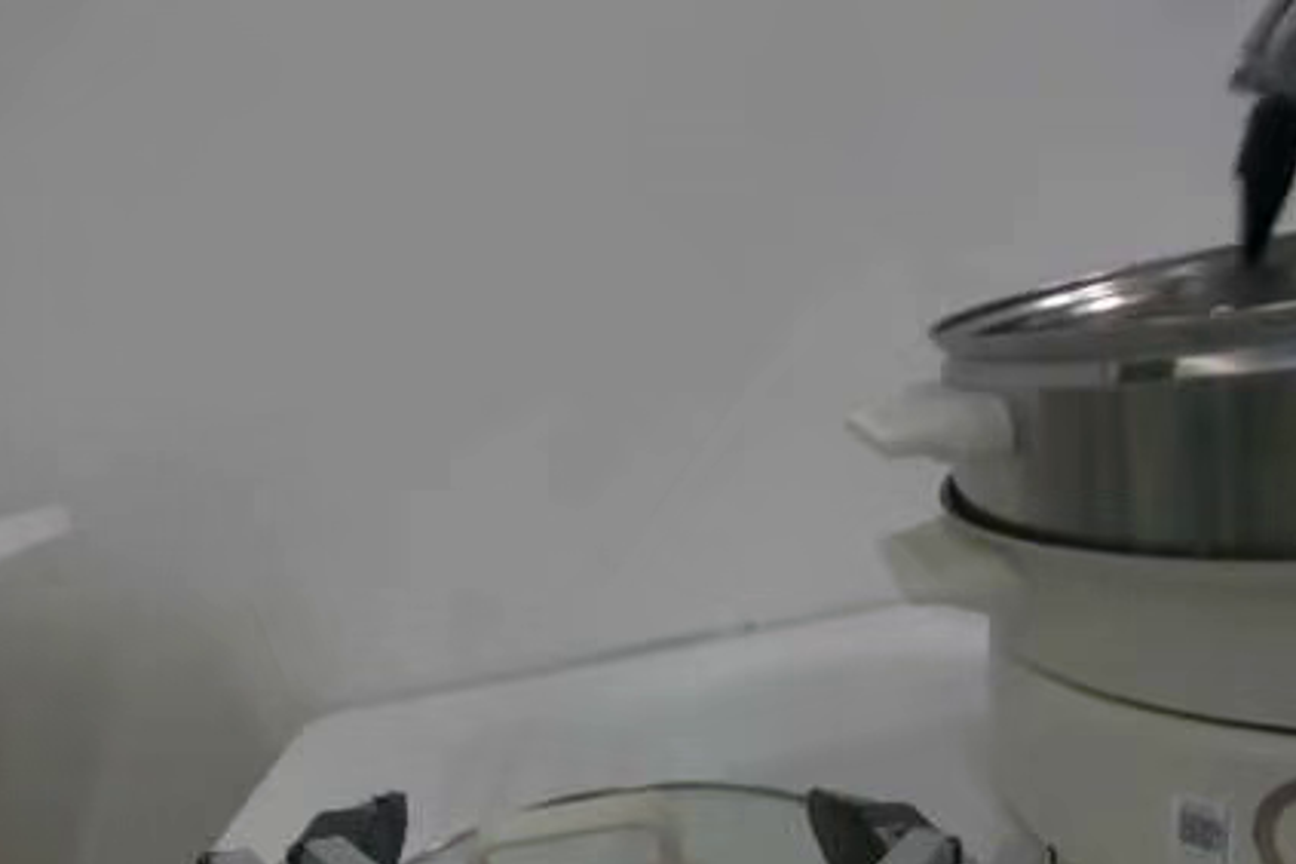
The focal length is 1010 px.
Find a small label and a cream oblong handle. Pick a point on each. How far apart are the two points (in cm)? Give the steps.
Small label: at (1205, 822), depth: about 33.0 cm
Cream oblong handle: at (948, 424), depth: about 36.8 cm
Difference across the image: about 15.4 cm
Depth difference = 36.8 - 33.0 = 3.8 cm
Straight-line distance = sqrt(difference across the image^2 + depth difference^2) = sqrt(15.4^2 + 3.8^2) = 15.9 cm
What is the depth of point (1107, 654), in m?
0.34
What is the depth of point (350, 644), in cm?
79.1
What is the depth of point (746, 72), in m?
0.67
